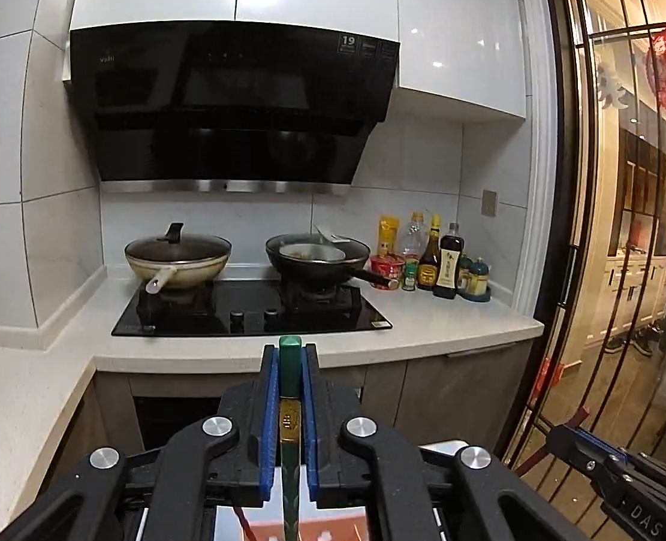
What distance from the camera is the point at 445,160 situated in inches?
58.46

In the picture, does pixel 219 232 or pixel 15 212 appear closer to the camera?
pixel 15 212

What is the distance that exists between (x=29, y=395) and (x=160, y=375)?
322 millimetres

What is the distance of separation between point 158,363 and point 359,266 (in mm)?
608

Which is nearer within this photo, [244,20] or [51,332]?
[51,332]

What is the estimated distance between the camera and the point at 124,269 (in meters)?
1.218

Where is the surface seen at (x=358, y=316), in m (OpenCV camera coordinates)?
(0.077, 0.134, 1.084)

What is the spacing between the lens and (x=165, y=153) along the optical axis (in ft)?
3.441

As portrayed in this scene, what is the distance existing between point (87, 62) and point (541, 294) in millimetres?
1539

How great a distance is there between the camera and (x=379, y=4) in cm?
85.0

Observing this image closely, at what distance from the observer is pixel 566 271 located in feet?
3.560

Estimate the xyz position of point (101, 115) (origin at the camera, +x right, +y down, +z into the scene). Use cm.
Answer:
(-65.0, -44.2, 83.0)

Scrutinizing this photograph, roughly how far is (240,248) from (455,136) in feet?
3.351

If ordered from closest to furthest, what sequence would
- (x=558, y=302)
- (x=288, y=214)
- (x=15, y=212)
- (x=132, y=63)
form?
(x=15, y=212), (x=132, y=63), (x=558, y=302), (x=288, y=214)

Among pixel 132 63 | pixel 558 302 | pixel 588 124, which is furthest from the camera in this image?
pixel 558 302

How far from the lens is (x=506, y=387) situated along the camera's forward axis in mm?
1147

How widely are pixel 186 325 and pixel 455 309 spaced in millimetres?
855

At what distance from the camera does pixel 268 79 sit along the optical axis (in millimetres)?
864

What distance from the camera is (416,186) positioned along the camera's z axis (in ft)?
4.840

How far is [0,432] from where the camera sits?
389 millimetres

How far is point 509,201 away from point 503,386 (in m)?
0.655

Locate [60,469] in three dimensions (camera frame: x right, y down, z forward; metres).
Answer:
(-0.462, 0.361, 0.444)
